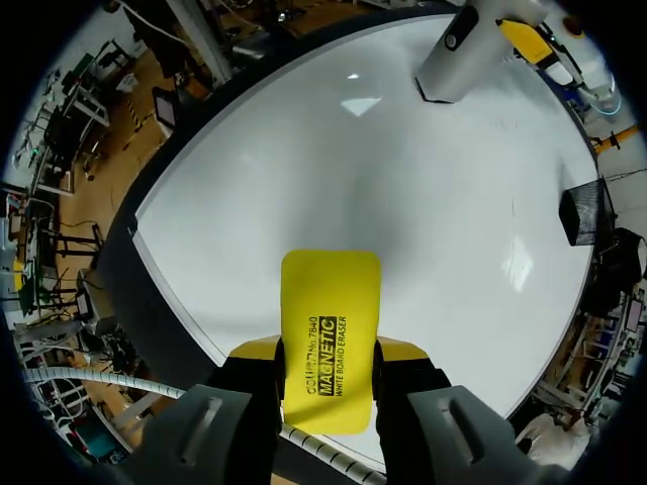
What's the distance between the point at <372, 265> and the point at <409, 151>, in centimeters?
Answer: roughly 14.5 cm
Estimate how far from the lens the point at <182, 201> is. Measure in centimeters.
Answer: Around 18.3 cm.
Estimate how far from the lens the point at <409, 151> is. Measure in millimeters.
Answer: Its depth is about 180 mm.
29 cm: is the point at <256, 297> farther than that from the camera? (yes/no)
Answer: No
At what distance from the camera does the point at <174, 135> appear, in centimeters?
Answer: Looks like 19.3 cm.
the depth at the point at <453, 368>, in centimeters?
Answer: It's about 16.8 cm away.
